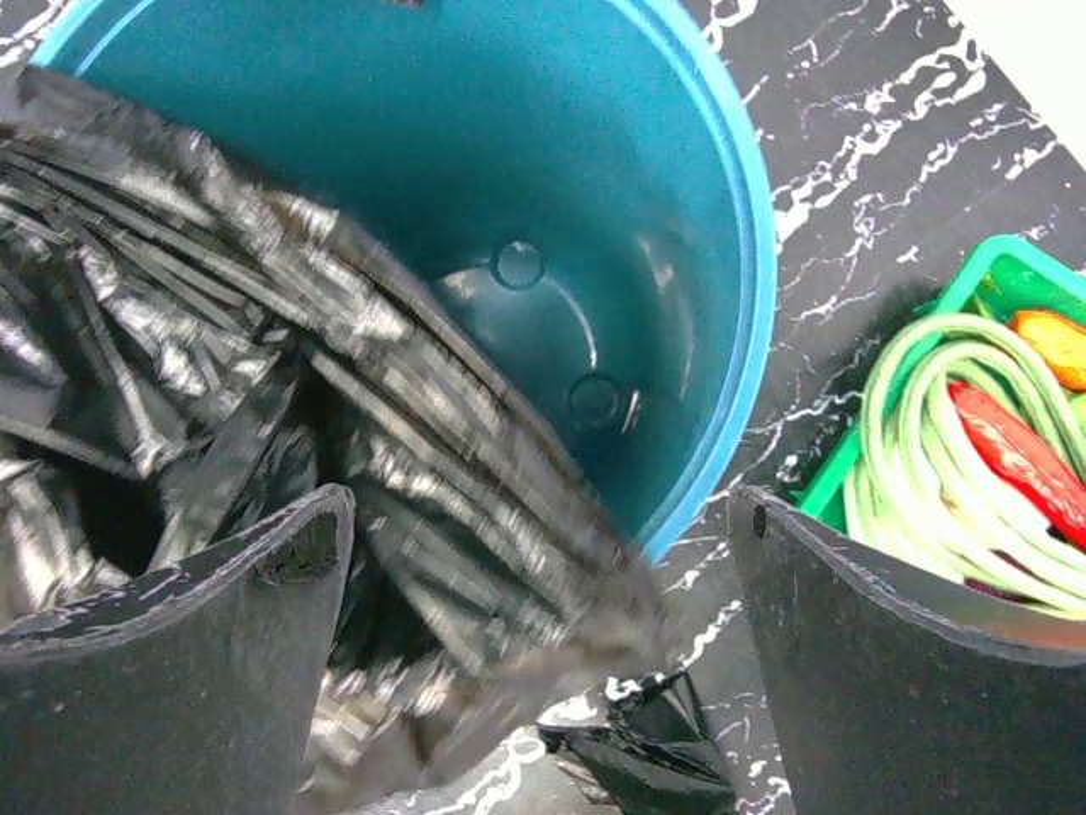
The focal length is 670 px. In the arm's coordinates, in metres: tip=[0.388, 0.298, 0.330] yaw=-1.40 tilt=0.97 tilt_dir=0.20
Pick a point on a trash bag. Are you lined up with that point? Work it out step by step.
Trash bag: pixel (221, 348)
Where the gripper would land if lowered straight down: (548, 498)
Error right in the image ≈ -0.092 m
Error up in the image ≈ 0.042 m
Image right, in the arm's axes = (cos(yaw), sin(yaw)) = (cos(-1.40), sin(-1.40)) = (0.170, -0.985)
Image up, in the arm's axes = (-sin(yaw), cos(yaw)) = (0.985, 0.170)
Move = error right × image right + error up × image up = -0.092 × (0.170, -0.985) + 0.042 × (0.985, 0.170) = (0.026, 0.098) m
Target = tip + move = (0.388, 0.298) + (0.026, 0.098) = (0.414, 0.396) m
Length of the move = √(0.026² + 0.098²) = 0.101 m
Lined up (within 0.02 m)? 0.101 ≥ 0.02, so no
